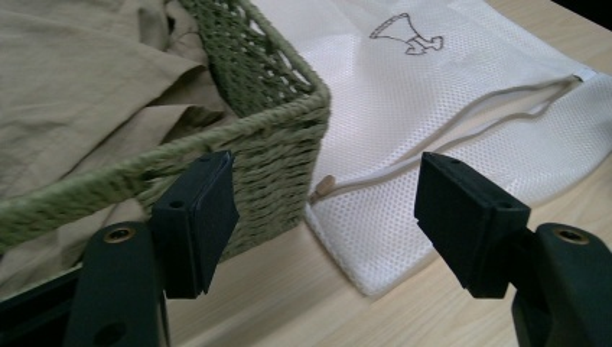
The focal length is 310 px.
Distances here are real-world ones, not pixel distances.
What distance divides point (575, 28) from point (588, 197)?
318 millimetres

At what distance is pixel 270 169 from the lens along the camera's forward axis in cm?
15.6

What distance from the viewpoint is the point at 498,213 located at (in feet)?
0.237

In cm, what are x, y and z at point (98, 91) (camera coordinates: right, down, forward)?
(-13.9, -5.5, 20.9)

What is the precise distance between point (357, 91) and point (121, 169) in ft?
0.778

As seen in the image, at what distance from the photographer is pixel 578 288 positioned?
5.4 centimetres

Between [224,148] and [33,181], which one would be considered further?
[33,181]

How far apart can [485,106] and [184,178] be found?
28.7 cm

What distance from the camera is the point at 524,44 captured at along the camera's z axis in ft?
1.292

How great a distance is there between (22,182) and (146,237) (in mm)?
174

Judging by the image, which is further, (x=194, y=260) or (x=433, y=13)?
(x=433, y=13)

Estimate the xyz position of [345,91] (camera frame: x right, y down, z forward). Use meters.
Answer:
(0.038, -0.080, 0.305)

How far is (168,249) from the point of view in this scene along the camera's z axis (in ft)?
0.243

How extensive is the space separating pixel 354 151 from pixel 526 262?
201 millimetres

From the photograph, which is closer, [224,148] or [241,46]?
[224,148]

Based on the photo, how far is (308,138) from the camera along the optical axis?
151mm

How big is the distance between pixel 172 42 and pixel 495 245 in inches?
11.00

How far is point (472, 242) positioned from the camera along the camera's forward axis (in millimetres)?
78

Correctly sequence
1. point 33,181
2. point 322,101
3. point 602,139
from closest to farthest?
point 322,101 < point 33,181 < point 602,139

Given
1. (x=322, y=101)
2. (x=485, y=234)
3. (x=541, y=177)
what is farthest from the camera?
(x=541, y=177)

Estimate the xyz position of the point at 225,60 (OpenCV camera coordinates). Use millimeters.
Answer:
(-62, -88, 242)

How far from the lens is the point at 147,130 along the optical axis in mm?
203

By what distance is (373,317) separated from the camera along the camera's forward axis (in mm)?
197
